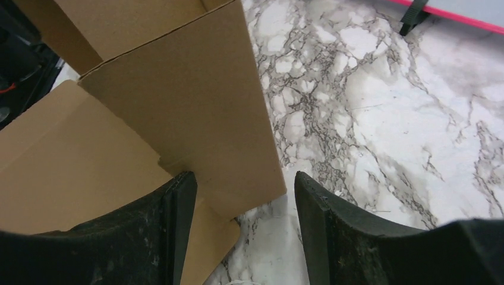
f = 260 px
Q: Along the gripper's pointing direction, would the box @ x=161, y=115 lie beyond a 2 cm advance? Reply YES or NO.
A: NO
Q: Please say if the black clip @ x=415, y=16 is on the left or right of the tool.
A: Right
Q: How far ahead of the fingertips is the black clip @ x=415, y=16, measured along the gripper's pointing direction, in cm?
A: 21.1 cm
Q: Is the gripper pointing at the box @ x=161, y=115 tightly enough, meaning within 3 cm? Reply YES or NO.
A: NO
